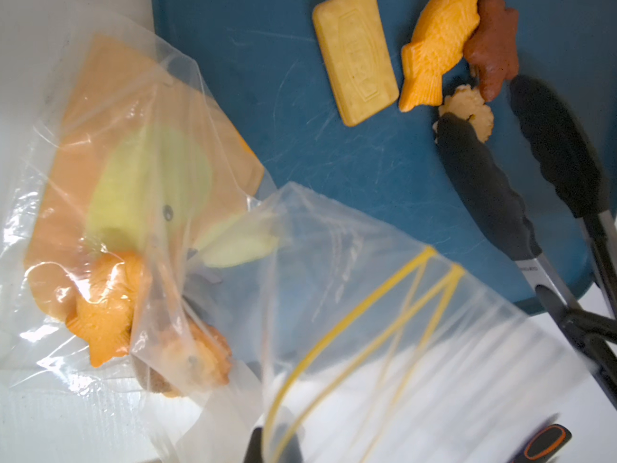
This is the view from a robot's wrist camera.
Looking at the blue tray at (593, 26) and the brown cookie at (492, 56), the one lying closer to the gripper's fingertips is the brown cookie.
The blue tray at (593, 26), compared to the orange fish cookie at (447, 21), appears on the right side in the image.
